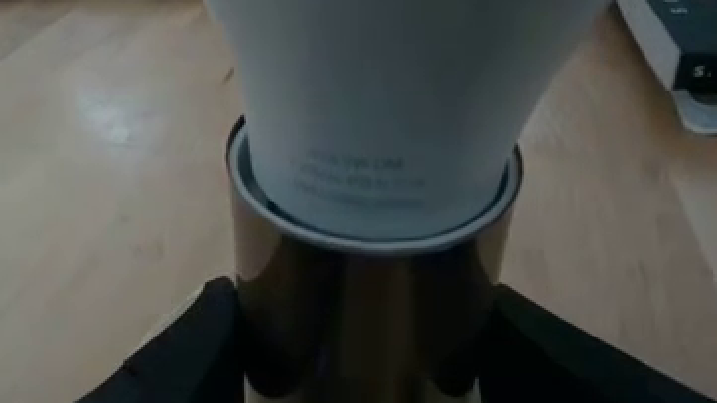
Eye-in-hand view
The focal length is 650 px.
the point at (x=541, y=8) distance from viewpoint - 54 millimetres.
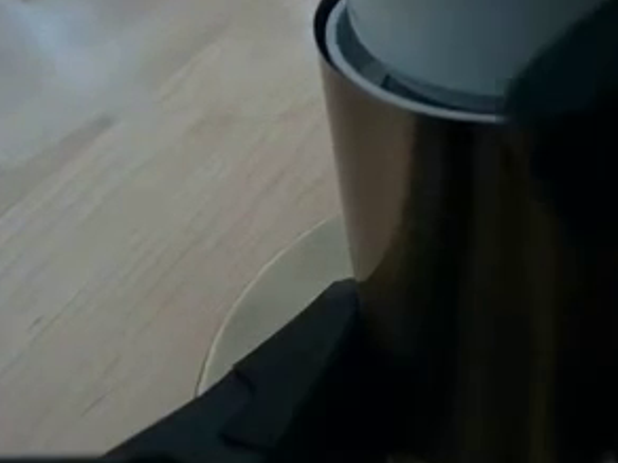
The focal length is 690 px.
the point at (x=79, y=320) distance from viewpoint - 160 millimetres.
